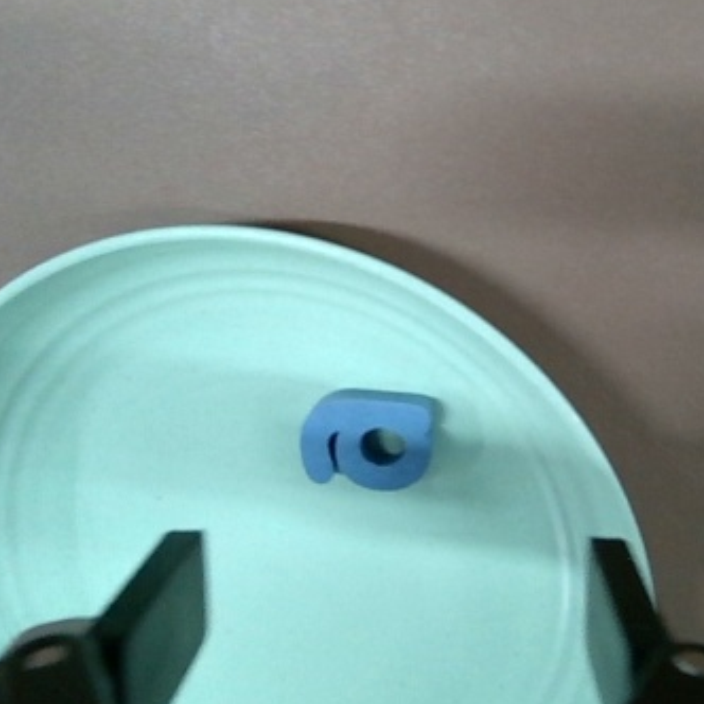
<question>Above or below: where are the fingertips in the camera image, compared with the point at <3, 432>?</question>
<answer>below</answer>
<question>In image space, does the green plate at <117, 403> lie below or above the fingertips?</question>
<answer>above</answer>
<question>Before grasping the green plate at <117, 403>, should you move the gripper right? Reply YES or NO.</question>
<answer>NO</answer>
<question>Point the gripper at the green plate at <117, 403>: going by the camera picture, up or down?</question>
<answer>up</answer>
